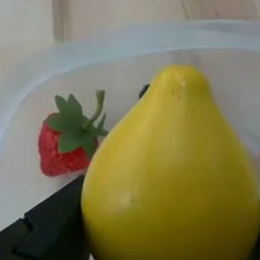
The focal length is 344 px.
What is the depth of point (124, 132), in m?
0.082
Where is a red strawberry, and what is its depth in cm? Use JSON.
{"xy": [62, 143], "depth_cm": 15.8}
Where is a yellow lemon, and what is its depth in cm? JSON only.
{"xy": [170, 185], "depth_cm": 7.2}
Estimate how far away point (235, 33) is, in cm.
20.2
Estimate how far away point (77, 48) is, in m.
0.221
